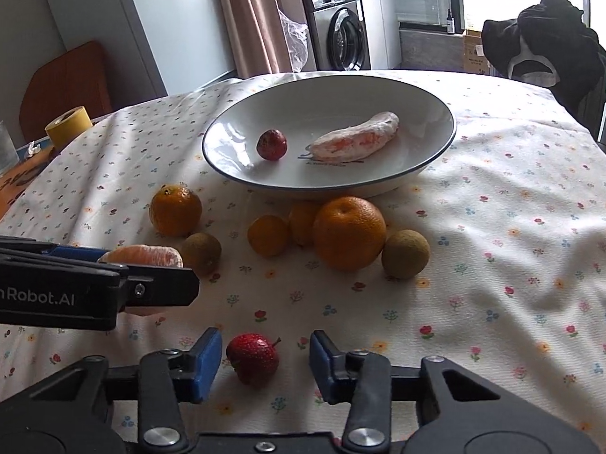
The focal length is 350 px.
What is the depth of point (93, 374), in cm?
7.7
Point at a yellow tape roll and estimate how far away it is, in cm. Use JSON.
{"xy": [66, 127], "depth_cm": 48.7}
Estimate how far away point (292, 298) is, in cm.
19.5
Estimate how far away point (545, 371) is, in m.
0.122
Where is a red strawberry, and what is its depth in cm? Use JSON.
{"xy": [253, 357], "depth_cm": 14.2}
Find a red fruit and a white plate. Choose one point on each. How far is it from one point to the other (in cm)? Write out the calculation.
Red fruit: pixel (271, 144), depth ≈ 27.9 cm
White plate: pixel (307, 108), depth ≈ 33.2 cm
Gap across the image ≈ 6.9 cm
Depth gap = 33.2 − 27.9 = 5.3 cm
Distance = √(gap across the image² + depth gap²) = √(6.9² + 5.3²) = 8.7 cm
